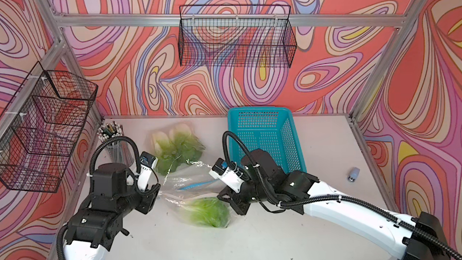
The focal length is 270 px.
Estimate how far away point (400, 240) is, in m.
0.432
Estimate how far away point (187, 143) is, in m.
1.007
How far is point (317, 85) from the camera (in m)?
1.153
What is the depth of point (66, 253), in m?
0.460
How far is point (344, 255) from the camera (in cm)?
84.7
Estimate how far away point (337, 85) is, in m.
1.155
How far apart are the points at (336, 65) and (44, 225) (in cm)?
121.0
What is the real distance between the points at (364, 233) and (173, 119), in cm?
97.4
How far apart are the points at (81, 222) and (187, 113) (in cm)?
82.4
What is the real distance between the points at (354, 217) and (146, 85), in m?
0.930
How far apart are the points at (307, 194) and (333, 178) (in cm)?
54.7
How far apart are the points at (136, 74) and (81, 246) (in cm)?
78.7
